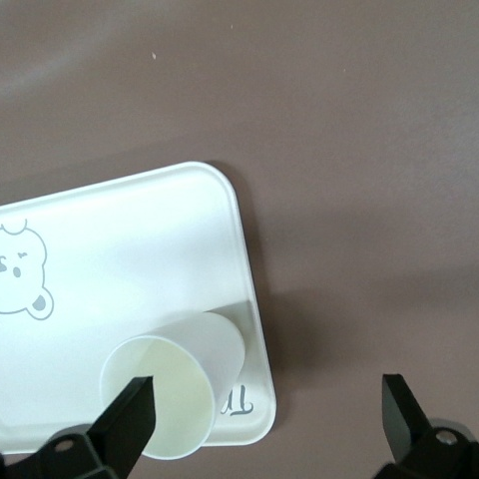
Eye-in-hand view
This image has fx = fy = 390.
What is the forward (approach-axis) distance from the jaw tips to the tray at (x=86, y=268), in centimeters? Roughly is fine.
16 cm

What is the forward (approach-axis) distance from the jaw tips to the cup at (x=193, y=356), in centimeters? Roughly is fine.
6 cm

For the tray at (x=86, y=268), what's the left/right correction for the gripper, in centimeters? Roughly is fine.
16 cm left

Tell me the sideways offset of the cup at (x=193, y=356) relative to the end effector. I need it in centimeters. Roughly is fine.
5 cm left

